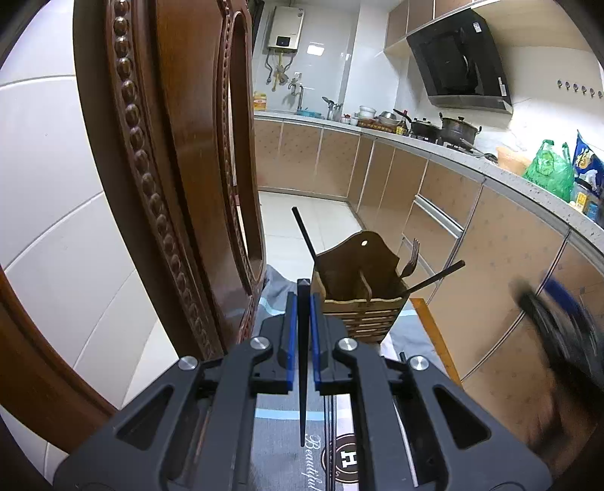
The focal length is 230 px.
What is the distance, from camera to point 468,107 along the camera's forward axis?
1145 mm

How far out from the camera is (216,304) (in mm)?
201

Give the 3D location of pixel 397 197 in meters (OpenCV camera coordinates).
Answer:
(0.562, -0.249, 1.282)

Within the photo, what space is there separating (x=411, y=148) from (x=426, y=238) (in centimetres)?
54.0

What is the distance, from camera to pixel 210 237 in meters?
0.199

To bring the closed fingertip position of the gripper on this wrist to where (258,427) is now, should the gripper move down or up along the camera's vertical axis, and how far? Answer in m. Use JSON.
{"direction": "down", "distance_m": 0.218}

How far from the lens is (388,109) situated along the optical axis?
2017mm

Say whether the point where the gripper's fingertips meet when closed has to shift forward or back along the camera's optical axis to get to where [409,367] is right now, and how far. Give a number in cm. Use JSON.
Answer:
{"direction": "back", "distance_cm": 7.0}

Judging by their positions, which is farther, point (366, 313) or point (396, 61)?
point (396, 61)

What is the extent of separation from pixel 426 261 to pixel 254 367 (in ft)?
3.487

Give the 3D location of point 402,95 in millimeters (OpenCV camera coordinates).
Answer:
(1016, -1470, 1871)

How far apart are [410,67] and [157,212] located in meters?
2.568

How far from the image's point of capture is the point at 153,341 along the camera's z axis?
707 millimetres

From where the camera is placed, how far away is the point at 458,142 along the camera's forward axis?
1018 mm

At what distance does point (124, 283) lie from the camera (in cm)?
56.2

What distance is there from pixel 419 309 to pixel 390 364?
494mm

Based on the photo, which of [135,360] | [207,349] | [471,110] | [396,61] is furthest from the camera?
[396,61]

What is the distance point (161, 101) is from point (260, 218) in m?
0.300

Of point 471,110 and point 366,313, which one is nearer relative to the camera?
point 366,313

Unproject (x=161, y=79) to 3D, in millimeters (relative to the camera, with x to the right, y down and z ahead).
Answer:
(-89, -101, 100)

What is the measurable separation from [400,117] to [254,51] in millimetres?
1725

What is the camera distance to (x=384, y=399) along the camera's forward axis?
0.048 meters

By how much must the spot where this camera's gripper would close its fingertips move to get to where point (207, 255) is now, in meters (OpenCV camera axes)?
(-0.082, -0.021, 0.058)

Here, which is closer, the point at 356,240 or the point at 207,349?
the point at 207,349

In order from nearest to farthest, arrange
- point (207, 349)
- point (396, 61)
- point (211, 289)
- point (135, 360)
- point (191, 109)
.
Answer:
point (191, 109), point (207, 349), point (211, 289), point (135, 360), point (396, 61)

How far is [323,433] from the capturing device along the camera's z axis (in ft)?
0.773

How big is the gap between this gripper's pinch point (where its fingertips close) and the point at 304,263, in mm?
1210
